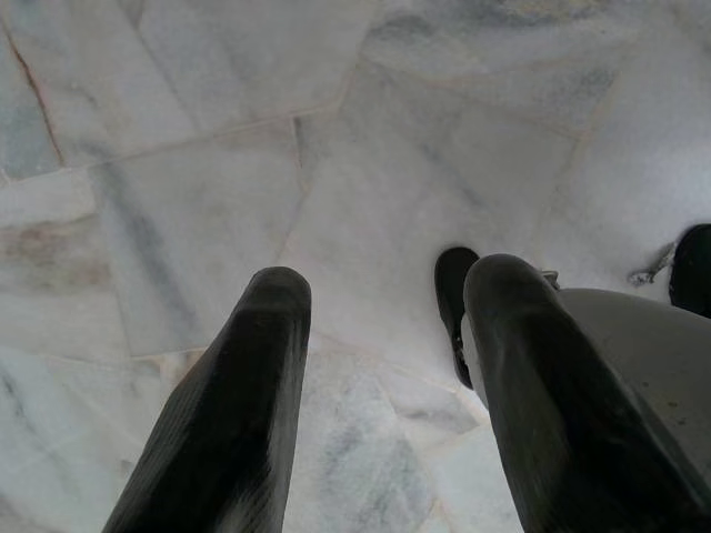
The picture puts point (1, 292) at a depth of 73.2 cm.
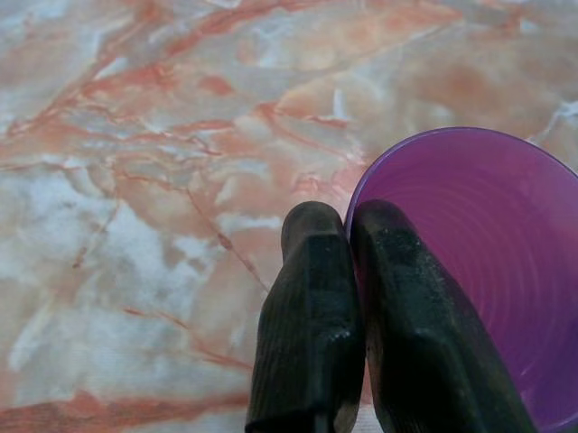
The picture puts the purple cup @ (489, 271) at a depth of 13.7 cm.
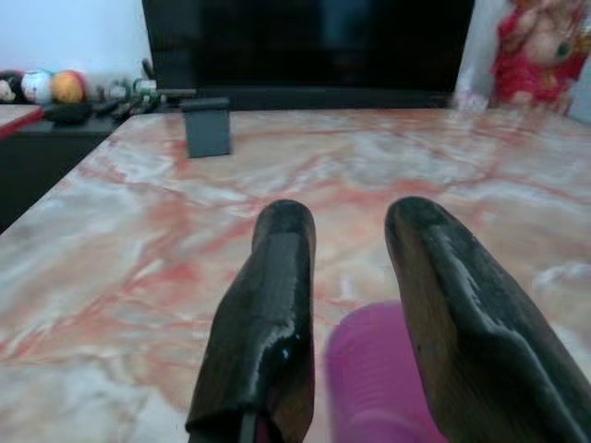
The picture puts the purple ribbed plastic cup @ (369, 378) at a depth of 14.1 cm.
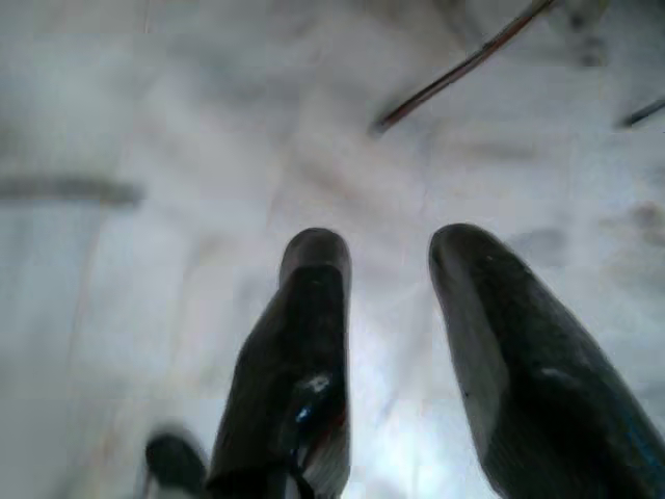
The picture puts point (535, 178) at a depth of 91.0 cm.
